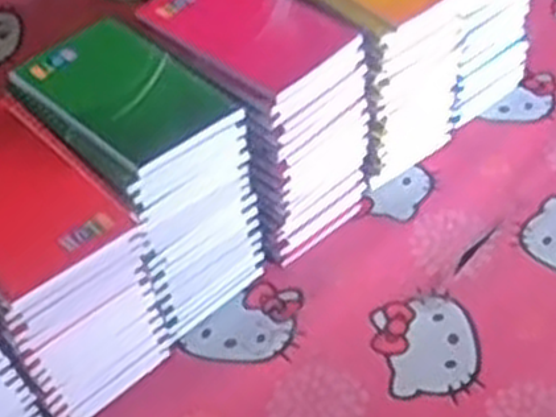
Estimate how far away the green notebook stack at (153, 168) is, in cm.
67.9
